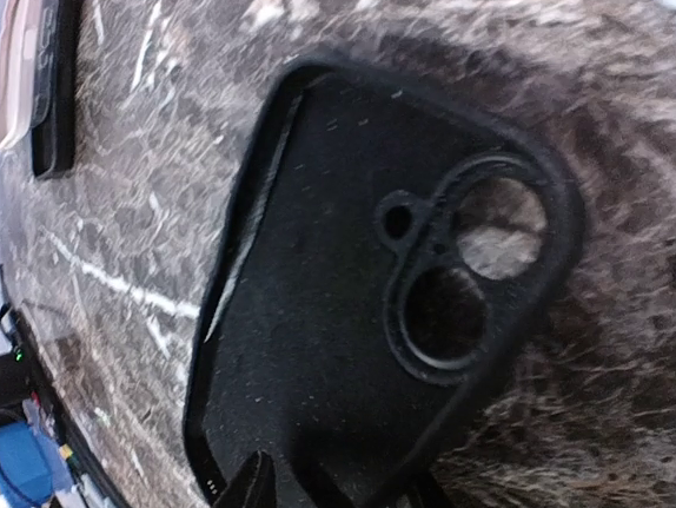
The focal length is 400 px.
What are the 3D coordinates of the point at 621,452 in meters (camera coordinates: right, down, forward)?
(0.059, 0.040, 0.062)

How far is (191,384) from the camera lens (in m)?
0.14

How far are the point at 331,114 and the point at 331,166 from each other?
0.040 feet

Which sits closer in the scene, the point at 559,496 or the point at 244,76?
the point at 559,496

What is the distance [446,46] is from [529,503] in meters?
0.10

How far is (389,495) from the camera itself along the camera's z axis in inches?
3.46

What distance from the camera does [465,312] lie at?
0.258ft

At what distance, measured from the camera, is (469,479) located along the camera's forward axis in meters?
0.08

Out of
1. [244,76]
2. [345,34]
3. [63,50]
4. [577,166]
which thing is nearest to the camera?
[577,166]

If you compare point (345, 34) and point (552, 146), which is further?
point (345, 34)

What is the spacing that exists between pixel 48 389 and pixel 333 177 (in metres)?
0.42

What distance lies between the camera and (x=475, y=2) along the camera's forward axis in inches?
2.67

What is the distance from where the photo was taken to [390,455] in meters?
0.09

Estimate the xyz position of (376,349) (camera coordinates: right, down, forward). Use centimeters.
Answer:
(0.9, 2.2, 9.0)

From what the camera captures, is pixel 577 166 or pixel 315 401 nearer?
pixel 577 166

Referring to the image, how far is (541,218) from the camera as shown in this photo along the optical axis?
0.224ft

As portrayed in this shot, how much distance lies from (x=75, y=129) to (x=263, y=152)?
163mm

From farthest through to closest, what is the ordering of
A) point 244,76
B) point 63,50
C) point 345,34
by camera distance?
point 63,50 > point 244,76 > point 345,34

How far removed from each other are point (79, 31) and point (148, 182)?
5.43 inches

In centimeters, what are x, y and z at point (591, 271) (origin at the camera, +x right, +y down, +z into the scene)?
(4.7, 0.3, 6.4)

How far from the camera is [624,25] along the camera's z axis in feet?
0.17

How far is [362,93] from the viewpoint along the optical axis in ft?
0.28

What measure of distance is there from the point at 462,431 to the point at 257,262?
7.0 centimetres
